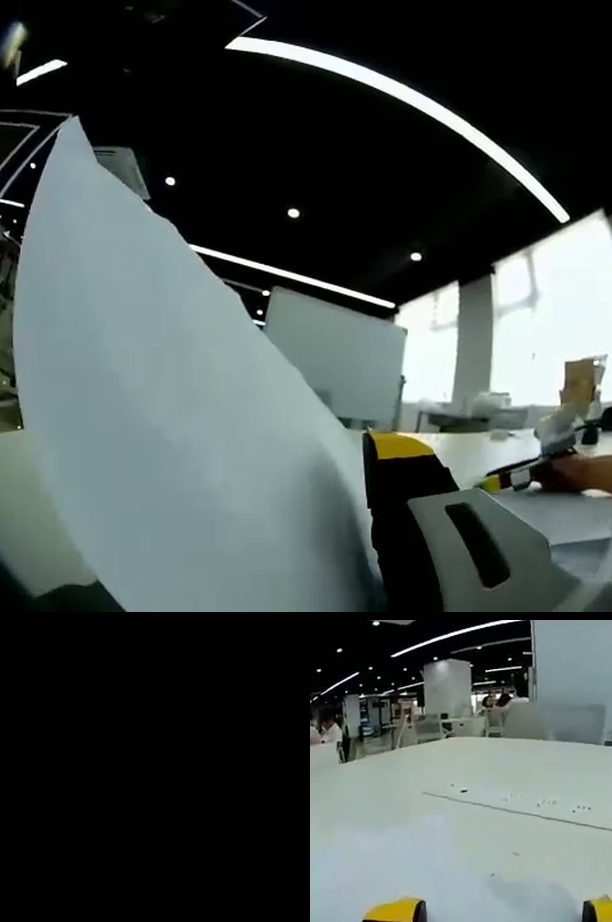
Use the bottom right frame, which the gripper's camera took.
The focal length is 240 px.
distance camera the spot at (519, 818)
23.7 centimeters
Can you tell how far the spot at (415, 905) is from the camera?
9.6 centimeters
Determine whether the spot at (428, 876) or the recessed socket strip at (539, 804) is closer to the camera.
The spot at (428, 876)
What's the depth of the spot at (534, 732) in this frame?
95.2 centimeters
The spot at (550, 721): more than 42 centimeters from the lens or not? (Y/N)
Y
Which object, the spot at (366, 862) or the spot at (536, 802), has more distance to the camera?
The spot at (536, 802)
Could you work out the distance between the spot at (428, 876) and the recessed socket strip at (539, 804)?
16.0 centimeters
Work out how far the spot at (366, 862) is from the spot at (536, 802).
19.6 centimeters
